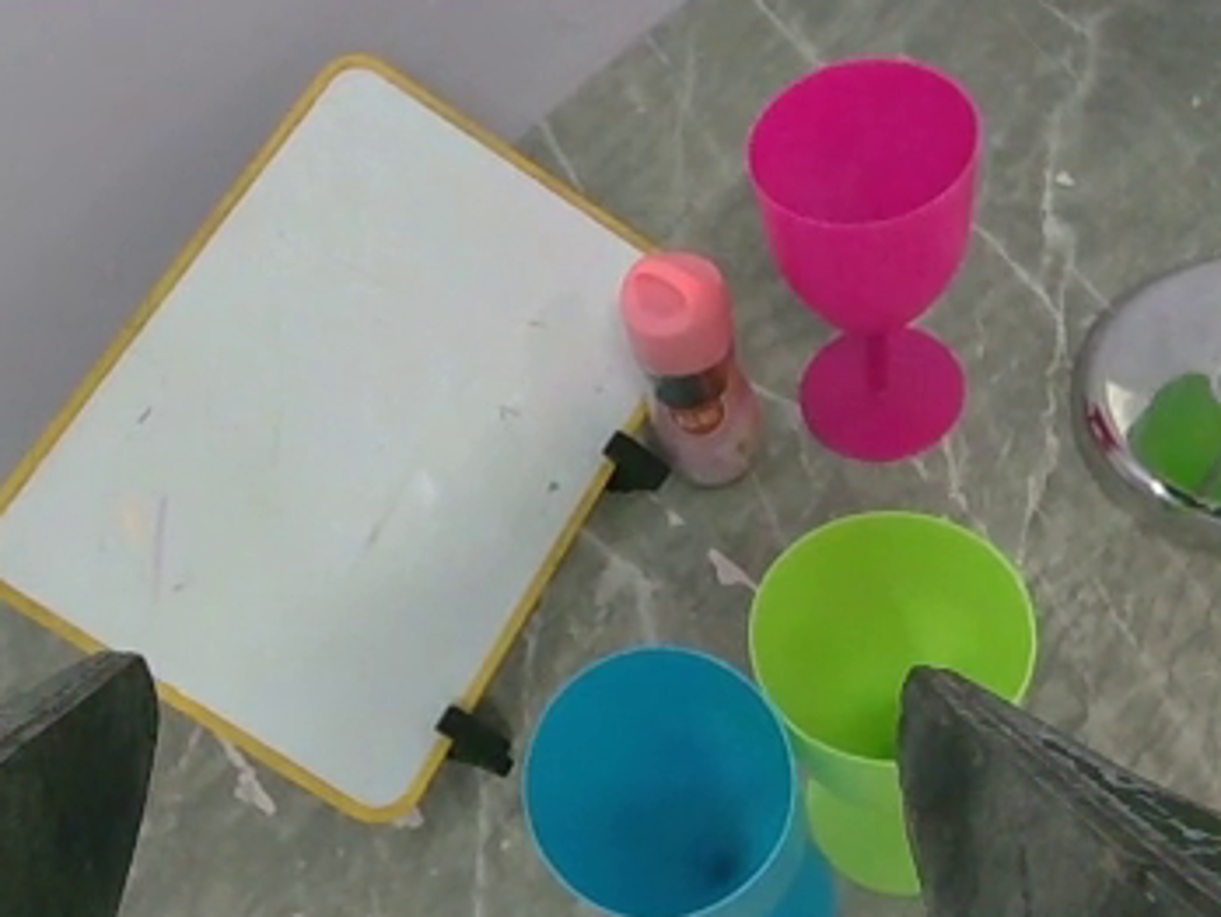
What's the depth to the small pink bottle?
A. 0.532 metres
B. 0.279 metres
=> A.
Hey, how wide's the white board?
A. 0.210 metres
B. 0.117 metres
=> A.
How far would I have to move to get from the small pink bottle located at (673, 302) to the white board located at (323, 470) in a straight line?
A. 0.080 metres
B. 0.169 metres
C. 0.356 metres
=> B.
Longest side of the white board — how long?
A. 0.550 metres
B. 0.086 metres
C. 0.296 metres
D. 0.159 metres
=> C.
